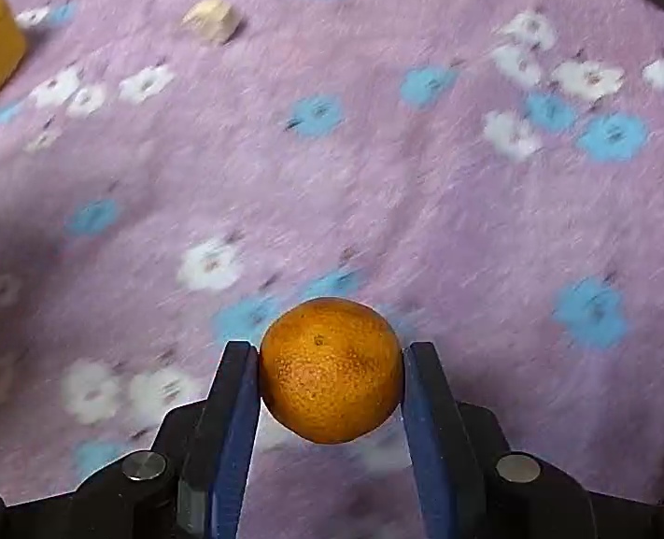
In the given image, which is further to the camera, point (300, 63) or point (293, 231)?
point (300, 63)

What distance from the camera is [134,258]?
0.186m

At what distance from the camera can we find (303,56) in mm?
225

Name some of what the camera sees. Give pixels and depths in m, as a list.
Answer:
- worktop [515,241]: 0.167 m
- orange [331,369]: 0.109 m

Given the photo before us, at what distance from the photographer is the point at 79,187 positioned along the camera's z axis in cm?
20.7

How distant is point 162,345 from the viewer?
0.546 ft

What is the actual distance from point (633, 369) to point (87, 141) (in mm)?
216

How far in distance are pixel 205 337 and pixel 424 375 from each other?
80 millimetres

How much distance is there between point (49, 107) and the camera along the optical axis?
0.776 ft

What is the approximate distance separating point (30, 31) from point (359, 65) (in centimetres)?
21.1

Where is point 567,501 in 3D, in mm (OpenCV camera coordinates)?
(33, 34, 72)

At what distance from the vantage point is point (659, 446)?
0.128 meters

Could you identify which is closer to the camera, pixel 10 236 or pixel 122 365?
pixel 122 365

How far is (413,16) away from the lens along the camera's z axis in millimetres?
229

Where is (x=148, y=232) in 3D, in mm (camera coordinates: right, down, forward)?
(-63, -12, 190)

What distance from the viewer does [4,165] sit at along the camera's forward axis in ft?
0.727

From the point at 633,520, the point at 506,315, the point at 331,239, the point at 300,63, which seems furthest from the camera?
the point at 300,63

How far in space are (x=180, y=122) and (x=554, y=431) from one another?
6.83 inches
